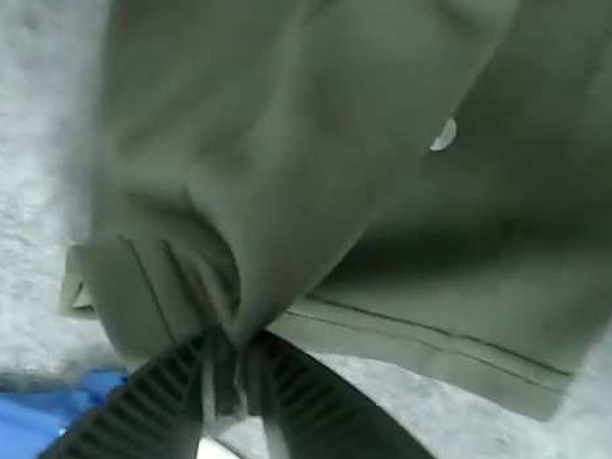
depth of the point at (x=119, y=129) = 0.183 metres.
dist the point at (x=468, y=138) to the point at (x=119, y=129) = 0.109 metres.
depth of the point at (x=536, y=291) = 0.197 metres.
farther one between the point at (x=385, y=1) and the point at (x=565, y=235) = The point at (x=565, y=235).
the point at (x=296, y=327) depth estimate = 0.194 metres.
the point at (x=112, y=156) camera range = 0.185 metres.
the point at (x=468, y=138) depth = 0.186 metres.
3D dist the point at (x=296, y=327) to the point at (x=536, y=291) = 0.079 metres.
